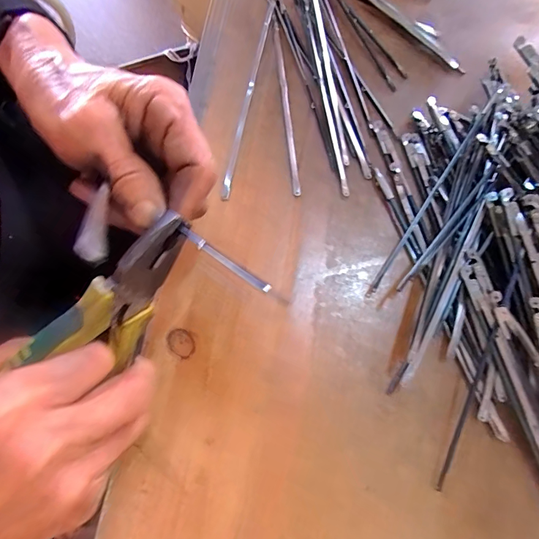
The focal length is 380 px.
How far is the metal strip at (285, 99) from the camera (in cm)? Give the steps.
Endpoints: (275, 21), (297, 197)
Actual size ≈ 13.9 cm
Apparent size = √((297 - 275)² + (197 - 21)²) = 177 px
Depth = focal length · actual size / apparent size = 380 · 13.9 / 177 = 29.8 cm
